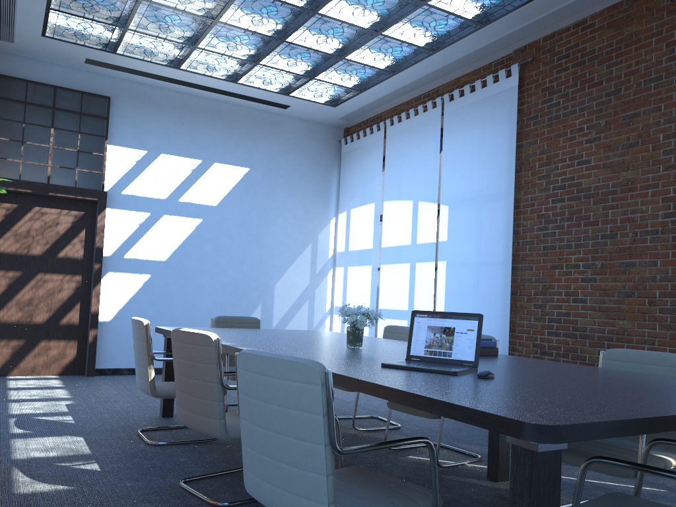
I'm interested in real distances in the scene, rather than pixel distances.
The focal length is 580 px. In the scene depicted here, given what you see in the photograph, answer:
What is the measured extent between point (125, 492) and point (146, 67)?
231 inches

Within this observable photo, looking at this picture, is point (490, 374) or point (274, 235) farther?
point (274, 235)

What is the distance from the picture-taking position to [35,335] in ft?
24.4

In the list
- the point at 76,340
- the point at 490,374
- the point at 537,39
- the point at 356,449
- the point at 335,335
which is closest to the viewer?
the point at 356,449

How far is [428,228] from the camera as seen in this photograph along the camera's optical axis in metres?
7.45

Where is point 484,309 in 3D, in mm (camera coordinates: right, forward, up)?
(1623, 6494, -360)

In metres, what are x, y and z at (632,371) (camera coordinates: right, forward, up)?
(1.71, 3.40, -0.55)

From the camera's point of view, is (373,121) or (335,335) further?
(373,121)

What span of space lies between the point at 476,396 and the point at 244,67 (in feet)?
20.9

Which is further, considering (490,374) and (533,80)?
(533,80)

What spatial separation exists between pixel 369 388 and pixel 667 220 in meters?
3.78

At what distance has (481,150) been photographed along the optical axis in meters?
6.70

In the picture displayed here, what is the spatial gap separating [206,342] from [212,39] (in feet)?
15.4

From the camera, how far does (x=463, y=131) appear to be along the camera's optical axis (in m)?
7.00

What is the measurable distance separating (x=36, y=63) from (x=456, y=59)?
206 inches

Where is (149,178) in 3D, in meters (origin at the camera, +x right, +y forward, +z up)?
(-2.61, 8.10, 1.36)

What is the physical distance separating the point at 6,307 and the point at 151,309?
1.74 m

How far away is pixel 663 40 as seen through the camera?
4.97 m

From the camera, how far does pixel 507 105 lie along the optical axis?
6.39 meters

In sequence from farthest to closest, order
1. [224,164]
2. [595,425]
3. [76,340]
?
[224,164] → [76,340] → [595,425]

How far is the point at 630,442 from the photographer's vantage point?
3.31 meters

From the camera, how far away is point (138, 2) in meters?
5.85

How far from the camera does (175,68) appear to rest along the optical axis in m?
7.50
